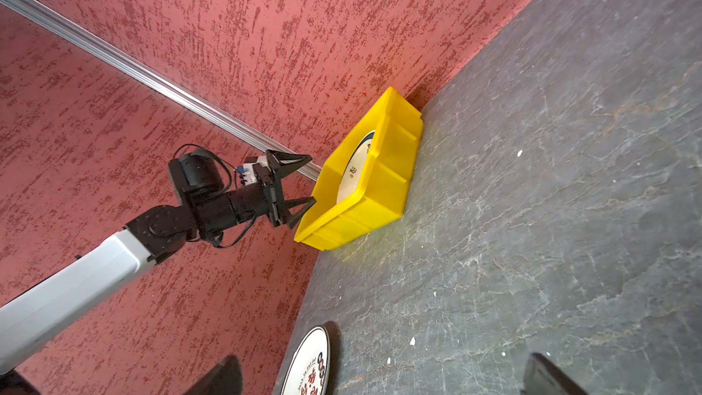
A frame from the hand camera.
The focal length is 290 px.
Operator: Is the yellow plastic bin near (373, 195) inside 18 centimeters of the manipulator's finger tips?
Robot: no
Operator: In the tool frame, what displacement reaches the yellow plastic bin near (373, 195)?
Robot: 0.3 centimeters left / 10.9 centimeters down / 37.4 centimeters forward
